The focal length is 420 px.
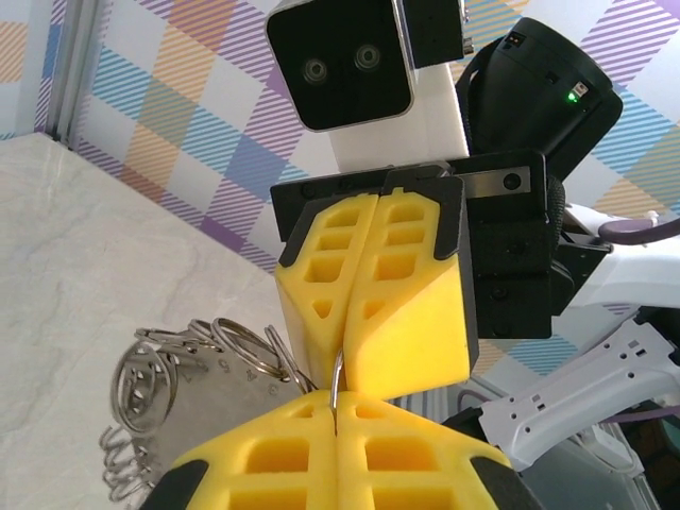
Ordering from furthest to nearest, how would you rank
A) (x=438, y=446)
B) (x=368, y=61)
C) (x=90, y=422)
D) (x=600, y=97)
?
(x=90, y=422)
(x=600, y=97)
(x=368, y=61)
(x=438, y=446)

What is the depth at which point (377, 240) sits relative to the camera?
4.43 inches

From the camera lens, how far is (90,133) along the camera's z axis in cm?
74.9

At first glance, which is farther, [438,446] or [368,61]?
[368,61]

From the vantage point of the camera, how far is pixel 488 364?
0.80 m

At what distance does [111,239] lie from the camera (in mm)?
589

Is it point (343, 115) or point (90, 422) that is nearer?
point (343, 115)

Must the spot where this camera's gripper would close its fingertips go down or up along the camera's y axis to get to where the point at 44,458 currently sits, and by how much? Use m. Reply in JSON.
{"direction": "down", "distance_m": 0.140}

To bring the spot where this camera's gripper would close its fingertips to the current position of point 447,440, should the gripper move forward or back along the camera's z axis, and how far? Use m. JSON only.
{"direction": "back", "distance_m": 0.025}

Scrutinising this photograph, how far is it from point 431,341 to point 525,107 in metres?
0.15

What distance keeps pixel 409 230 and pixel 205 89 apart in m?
0.66

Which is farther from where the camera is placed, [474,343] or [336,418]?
[474,343]

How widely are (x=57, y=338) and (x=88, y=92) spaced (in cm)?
47.7

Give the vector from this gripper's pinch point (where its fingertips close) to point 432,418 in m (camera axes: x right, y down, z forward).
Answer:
(0.154, 0.218, 0.559)

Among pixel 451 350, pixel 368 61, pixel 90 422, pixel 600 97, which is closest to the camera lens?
pixel 451 350

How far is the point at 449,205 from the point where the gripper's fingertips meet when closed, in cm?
6.2

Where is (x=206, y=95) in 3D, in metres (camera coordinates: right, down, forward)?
(-0.208, -0.264, 0.679)

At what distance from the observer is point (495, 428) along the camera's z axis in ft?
1.44

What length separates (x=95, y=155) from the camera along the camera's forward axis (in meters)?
0.77

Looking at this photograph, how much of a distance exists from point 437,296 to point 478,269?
6.5 cm

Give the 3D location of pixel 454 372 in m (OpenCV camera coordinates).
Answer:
(0.029, 0.028, 0.102)

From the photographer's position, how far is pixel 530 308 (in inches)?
5.82

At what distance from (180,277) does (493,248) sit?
0.53 meters

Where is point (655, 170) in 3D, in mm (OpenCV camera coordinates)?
(467, -125, 600)

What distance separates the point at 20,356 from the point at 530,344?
2.501ft

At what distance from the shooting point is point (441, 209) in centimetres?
11.5

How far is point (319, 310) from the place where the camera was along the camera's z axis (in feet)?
0.33
